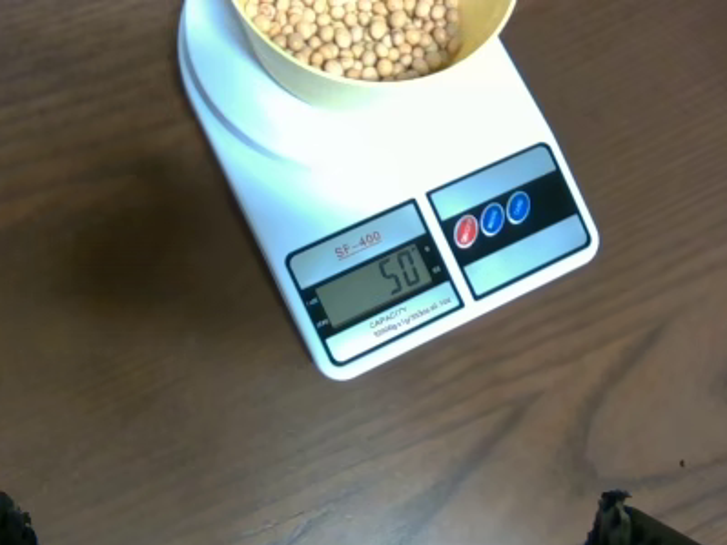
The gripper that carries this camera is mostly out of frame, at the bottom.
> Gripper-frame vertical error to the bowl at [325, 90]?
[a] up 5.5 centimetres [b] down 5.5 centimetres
a
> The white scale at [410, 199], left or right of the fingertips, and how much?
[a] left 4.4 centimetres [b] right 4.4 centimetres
b
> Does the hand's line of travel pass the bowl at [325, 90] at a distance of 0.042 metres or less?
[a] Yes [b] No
b
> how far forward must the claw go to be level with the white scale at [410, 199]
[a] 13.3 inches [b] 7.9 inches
b
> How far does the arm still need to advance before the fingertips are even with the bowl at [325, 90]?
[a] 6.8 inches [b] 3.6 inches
a
